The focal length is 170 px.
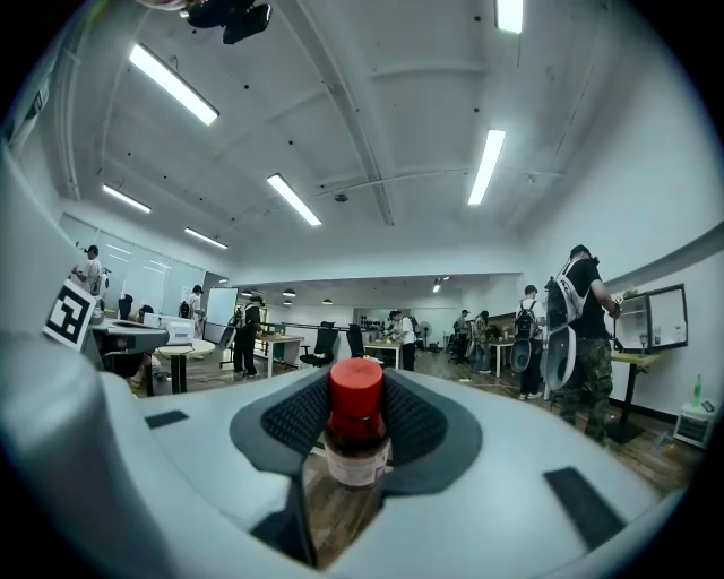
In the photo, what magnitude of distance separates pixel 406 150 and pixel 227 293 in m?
4.46

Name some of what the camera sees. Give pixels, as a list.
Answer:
- small red-capped brown glass bottle [356, 428]

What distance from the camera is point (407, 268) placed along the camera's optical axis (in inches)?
134.22

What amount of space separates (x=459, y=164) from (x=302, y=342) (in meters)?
4.56

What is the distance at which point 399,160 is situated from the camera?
7.267ft

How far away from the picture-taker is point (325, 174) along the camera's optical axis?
2.66 meters

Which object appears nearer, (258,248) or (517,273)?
(517,273)

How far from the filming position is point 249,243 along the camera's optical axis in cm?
524.6

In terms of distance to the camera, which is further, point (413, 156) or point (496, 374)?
point (496, 374)

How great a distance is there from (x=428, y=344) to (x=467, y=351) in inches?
67.04

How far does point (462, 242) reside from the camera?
3158mm

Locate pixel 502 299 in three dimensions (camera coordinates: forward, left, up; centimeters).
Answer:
(374.5, -380.6, -35.8)

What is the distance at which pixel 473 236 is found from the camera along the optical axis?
122.05 inches

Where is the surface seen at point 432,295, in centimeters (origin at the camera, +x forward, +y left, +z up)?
(542.7, -244.6, -33.6)

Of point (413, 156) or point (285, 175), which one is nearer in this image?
point (413, 156)

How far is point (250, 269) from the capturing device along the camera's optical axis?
4.95 metres

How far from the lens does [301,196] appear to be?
3203mm

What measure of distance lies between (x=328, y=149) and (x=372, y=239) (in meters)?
2.07
